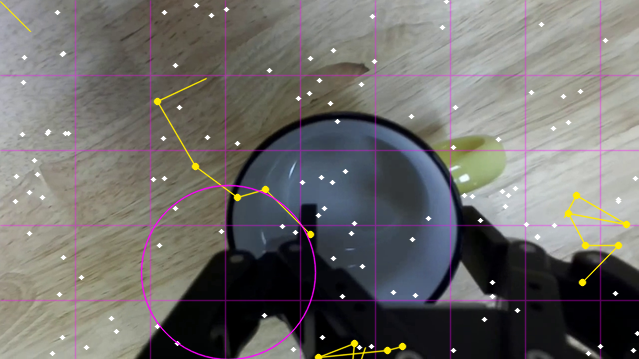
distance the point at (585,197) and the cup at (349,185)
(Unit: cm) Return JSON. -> {"answer_cm": 14.4}
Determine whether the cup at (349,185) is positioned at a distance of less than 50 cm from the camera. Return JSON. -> {"answer": true}
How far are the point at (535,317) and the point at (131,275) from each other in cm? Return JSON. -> {"answer_cm": 25.2}
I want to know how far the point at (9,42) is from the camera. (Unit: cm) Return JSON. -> {"answer_cm": 23.3}
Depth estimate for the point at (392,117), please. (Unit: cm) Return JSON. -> {"answer_cm": 22.2}
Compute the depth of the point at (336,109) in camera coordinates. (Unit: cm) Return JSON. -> {"answer_cm": 22.4}
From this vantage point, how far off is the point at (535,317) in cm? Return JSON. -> {"answer_cm": 8.3}
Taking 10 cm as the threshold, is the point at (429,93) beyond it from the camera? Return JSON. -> {"answer": true}
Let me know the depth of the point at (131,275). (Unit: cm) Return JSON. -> {"answer_cm": 25.5}
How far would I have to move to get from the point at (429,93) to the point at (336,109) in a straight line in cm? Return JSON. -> {"answer_cm": 5.6}
